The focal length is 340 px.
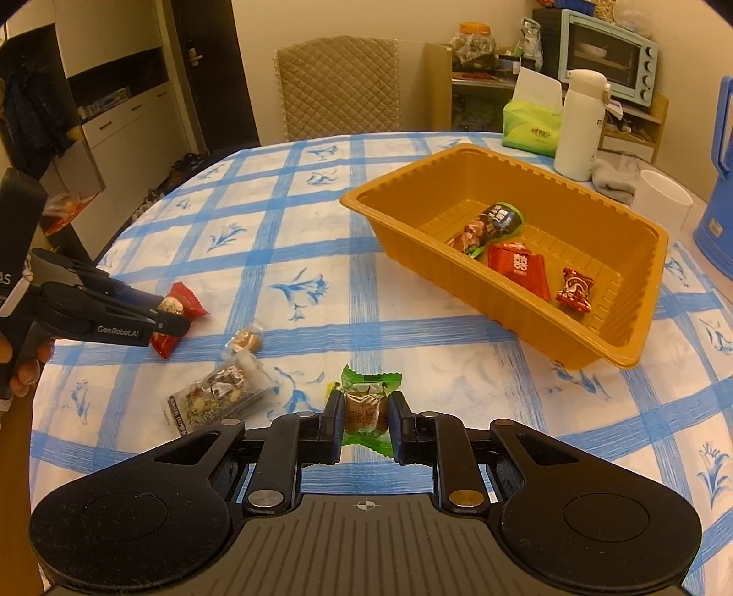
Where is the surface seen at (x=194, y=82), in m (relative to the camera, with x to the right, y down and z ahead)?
(-1.560, -2.132, 2.279)

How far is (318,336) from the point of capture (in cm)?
27.9

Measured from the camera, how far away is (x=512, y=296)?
0.21 meters

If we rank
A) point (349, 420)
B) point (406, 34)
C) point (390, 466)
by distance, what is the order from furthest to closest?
point (406, 34) > point (390, 466) > point (349, 420)

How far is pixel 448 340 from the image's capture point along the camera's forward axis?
26.6cm

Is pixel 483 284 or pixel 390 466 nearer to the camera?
pixel 390 466

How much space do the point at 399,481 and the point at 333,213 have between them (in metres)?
0.32

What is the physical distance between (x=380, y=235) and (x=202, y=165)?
2912mm

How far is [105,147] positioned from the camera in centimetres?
156.2

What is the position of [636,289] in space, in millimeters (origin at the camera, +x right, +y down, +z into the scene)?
(228, -23, 222)

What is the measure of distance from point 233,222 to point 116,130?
2.28 metres

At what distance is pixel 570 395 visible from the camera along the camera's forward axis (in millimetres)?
220

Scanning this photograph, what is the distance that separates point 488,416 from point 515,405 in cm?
2.2

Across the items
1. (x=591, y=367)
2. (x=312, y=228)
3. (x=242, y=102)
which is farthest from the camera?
(x=242, y=102)

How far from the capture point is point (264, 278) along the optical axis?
335 mm

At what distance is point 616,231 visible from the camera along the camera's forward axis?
0.932 ft

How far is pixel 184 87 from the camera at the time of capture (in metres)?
2.23

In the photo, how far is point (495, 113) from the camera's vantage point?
1.19 metres

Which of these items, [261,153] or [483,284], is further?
[261,153]

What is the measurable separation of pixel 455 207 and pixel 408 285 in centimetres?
15.1

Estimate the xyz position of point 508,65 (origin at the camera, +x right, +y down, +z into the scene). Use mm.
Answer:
(468, -829, 833)

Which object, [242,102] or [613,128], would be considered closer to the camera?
[613,128]

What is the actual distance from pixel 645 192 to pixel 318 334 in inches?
16.37
